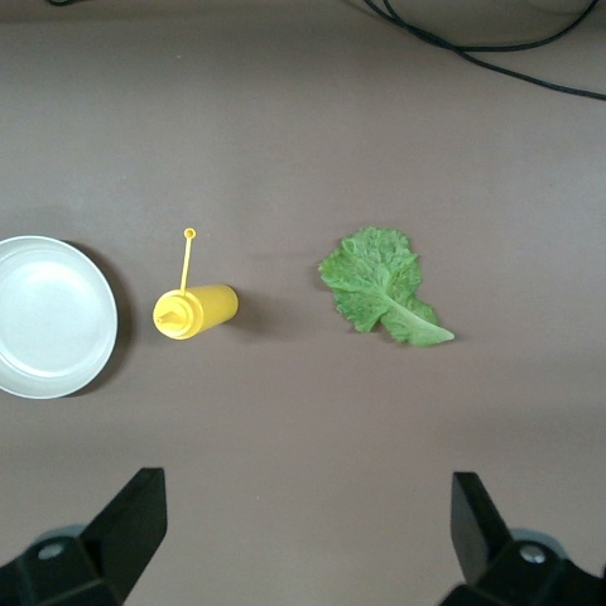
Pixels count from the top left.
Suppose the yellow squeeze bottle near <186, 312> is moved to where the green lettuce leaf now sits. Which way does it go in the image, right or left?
Right.

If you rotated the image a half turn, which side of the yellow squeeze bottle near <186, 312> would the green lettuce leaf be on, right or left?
Left.

